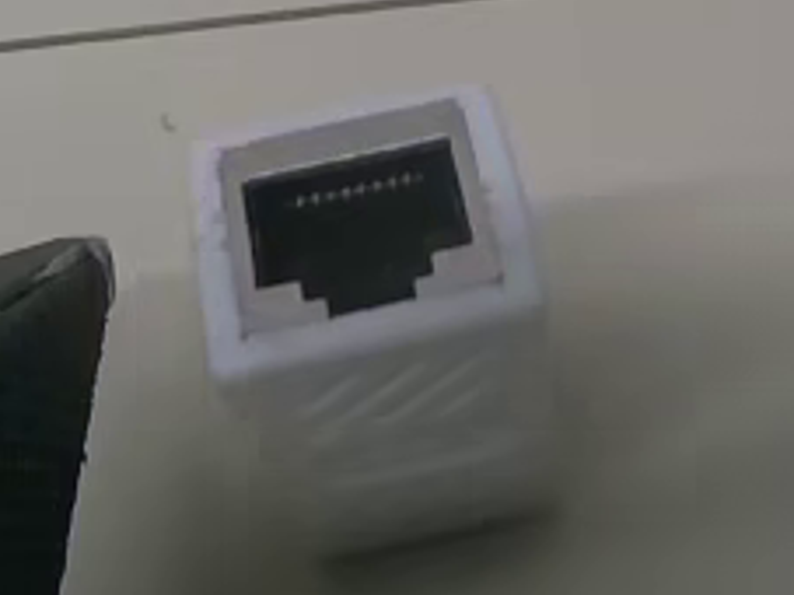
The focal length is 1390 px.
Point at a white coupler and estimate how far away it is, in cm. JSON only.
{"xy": [376, 313], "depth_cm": 8.7}
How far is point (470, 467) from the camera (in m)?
0.100
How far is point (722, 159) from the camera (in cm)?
12.3
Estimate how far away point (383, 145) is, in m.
0.093
